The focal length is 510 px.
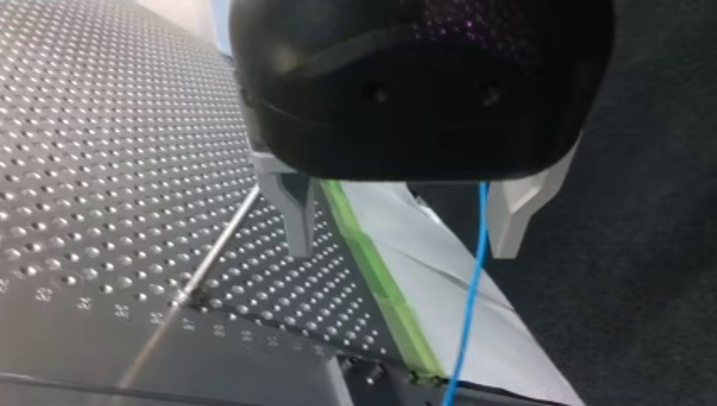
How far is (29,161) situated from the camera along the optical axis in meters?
0.344

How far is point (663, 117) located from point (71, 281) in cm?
77.2

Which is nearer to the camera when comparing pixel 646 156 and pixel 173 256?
pixel 173 256

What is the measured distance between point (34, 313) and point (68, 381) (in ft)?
0.139

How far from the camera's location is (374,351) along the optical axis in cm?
41.8

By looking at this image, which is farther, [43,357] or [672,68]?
[672,68]

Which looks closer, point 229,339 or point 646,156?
point 229,339

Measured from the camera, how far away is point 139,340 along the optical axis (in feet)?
0.924

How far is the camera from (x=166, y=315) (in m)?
0.308

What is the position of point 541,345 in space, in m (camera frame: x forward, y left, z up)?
(0.714, -0.246, -0.176)

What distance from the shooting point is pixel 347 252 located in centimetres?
53.3

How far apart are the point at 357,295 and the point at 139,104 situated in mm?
291

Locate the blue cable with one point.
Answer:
(472, 286)

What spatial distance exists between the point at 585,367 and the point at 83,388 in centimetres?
60.4

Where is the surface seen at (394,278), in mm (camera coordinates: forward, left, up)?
(560, -33, -65)

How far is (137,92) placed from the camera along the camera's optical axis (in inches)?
21.18

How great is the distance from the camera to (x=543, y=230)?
0.814 meters

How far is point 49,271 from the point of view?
0.924 feet
